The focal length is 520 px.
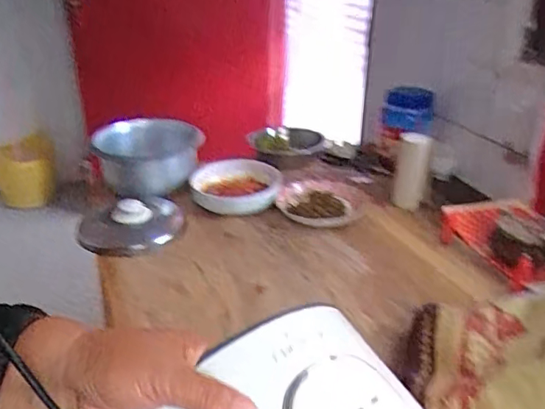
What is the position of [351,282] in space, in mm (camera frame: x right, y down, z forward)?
(142, 140, 938)

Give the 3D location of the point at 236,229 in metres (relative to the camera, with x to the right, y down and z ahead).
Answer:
(-0.074, 0.050, 1.064)

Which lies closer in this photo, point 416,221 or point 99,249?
point 99,249

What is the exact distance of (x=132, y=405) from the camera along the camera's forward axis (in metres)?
0.305

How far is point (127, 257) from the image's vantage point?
981 mm

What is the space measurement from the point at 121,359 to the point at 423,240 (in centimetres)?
85.4

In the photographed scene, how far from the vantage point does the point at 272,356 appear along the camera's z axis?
0.335 m

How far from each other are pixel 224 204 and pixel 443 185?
2.185 ft

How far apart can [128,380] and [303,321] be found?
125mm

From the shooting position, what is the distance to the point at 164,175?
1.189 m

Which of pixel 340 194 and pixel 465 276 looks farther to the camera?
pixel 340 194

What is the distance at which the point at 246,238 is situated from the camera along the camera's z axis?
1.031 meters

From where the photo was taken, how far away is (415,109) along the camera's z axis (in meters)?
1.402

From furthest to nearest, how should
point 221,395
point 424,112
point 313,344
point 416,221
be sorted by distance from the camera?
point 424,112
point 416,221
point 313,344
point 221,395

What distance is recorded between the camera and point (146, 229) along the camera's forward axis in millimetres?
1060

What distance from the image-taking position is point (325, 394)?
1.070 ft

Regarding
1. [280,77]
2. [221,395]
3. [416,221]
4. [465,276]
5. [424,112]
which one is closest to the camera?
[221,395]

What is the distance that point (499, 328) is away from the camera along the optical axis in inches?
26.50

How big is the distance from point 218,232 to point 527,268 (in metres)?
0.574

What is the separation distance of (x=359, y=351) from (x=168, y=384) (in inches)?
5.41

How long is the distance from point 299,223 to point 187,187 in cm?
26.7

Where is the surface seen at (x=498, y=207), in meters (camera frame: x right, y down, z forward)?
(0.462, 0.007, 1.068)

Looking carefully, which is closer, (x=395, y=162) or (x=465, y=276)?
(x=465, y=276)
